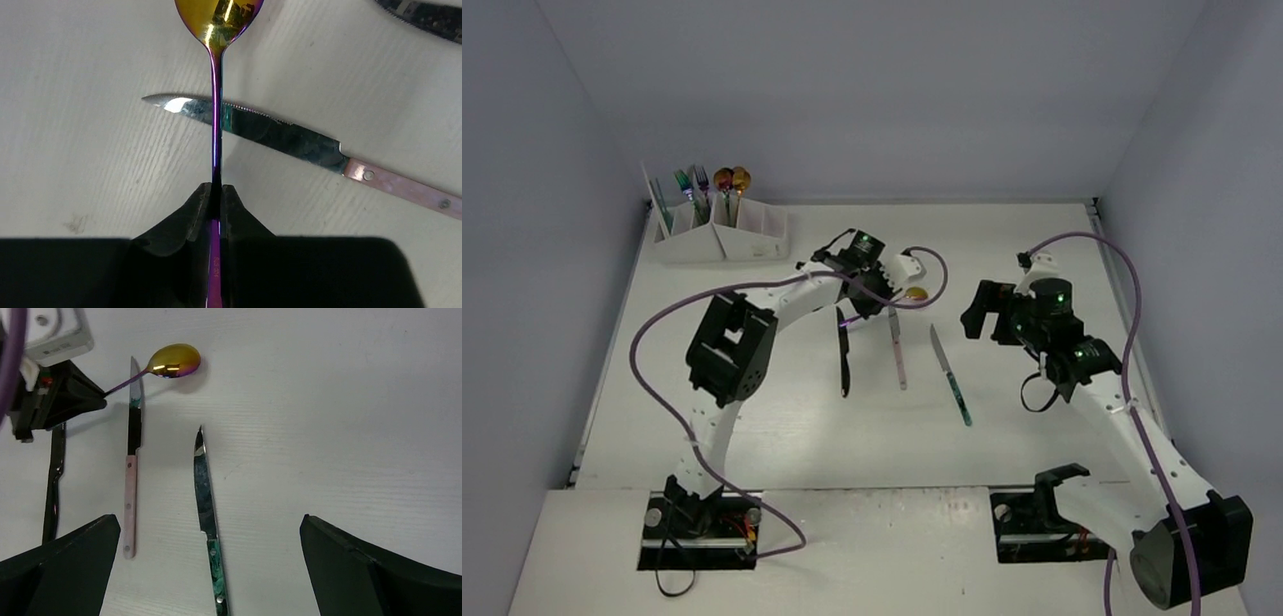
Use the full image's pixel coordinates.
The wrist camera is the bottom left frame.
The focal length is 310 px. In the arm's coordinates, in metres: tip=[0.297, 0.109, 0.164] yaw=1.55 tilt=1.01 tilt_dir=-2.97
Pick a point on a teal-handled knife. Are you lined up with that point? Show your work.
Teal-handled knife: at (212, 543)
Going straight down, the gripper lands at: (260, 519)
Error right in the picture ≈ -0.049 m
Error up in the picture ≈ -0.023 m
Picture right, in the arm's axes = (cos(yaw), sin(yaw)) = (cos(1.55), sin(1.55)) = (0.021, 1.000)
Picture up, in the arm's axes = (-sin(yaw), cos(yaw)) = (-1.000, 0.021)
Move = error right × picture right + error up × picture up = -0.049 × (0.021, 1.000) + (-0.023) × (-1.000, 0.021) = (0.022, -0.049) m
Target = tip + move = (0.297, 0.109) + (0.022, -0.049) = (0.319, 0.060) m
Length of the move = √(0.022² + (-0.049)²) = 0.054 m
Lined up (within 0.02 m)? 0.054 ≥ 0.02, so no
